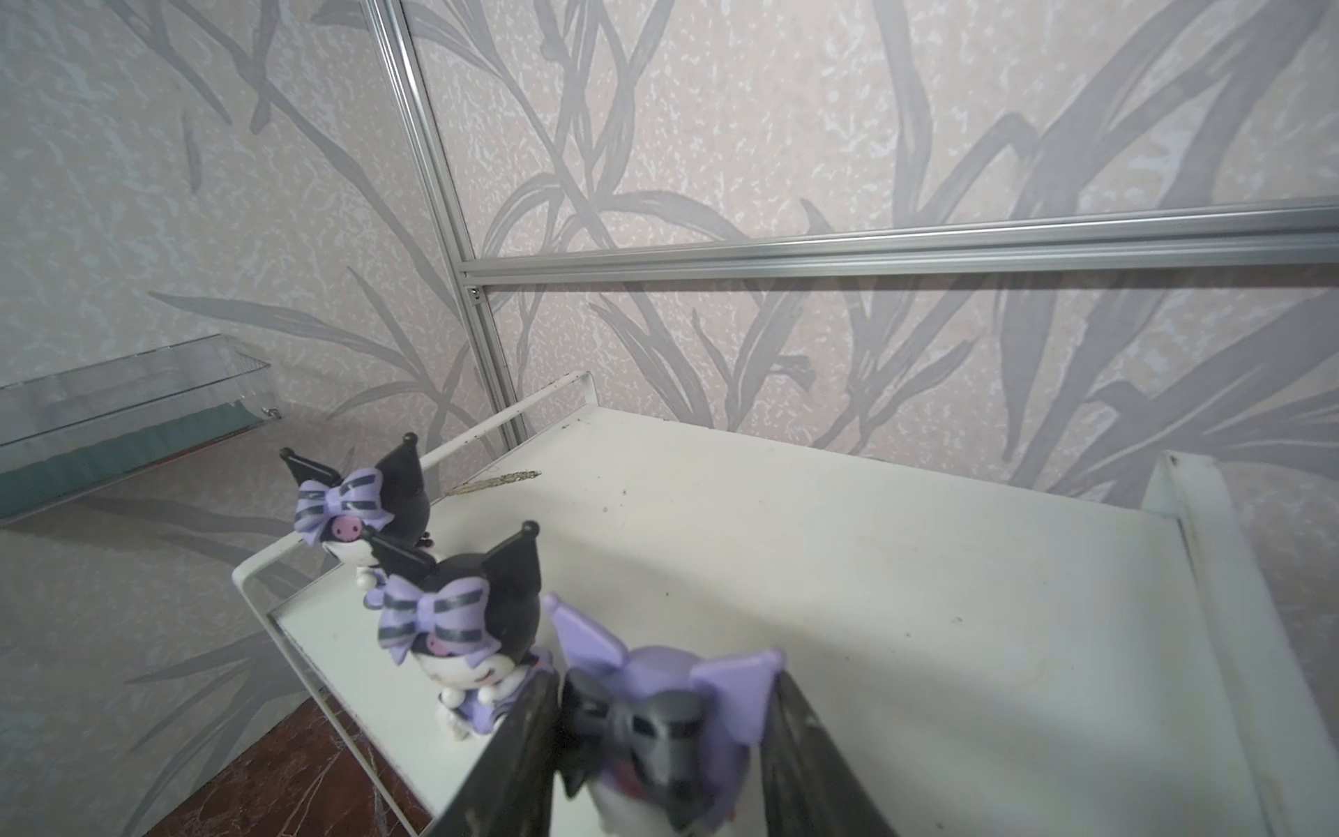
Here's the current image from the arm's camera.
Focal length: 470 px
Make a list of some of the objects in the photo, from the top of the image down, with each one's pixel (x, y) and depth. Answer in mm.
- black and purple figurine: [388, 499], 164 mm
- black and purple figurine: [470, 621], 115 mm

